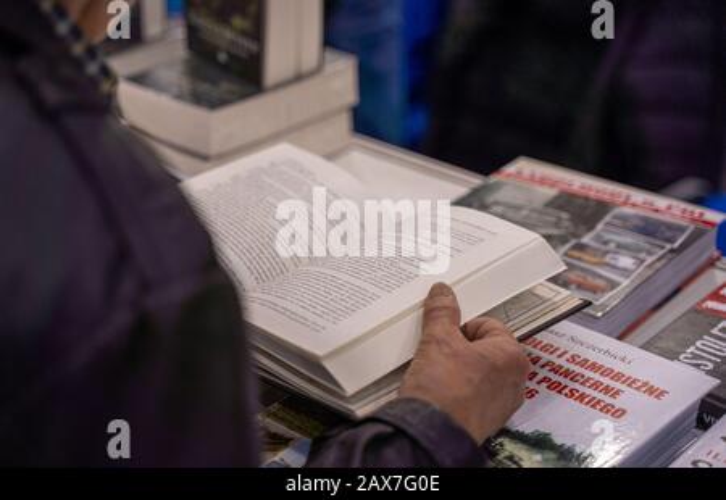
<question>i need the depth for the book cover at (592, 226)
Report lengths in inches. Tell me briefly.</question>
<answer>45.0in.</answer>
<question>Tell which is farther away: the surface at (208, 333) or the surface at (302, 165). Tell me briefly.</question>
<answer>the surface at (302, 165)</answer>
<question>What's the distance between the book cover at (592, 226) and the surface at (208, 333) in inches? Tell me briefly.</question>
<answer>About 19.1in, straight-line.</answer>
<question>Would you say the surface at (62, 99) lies more than 11in from where the camera is? Answer yes or no.</question>
<answer>yes</answer>
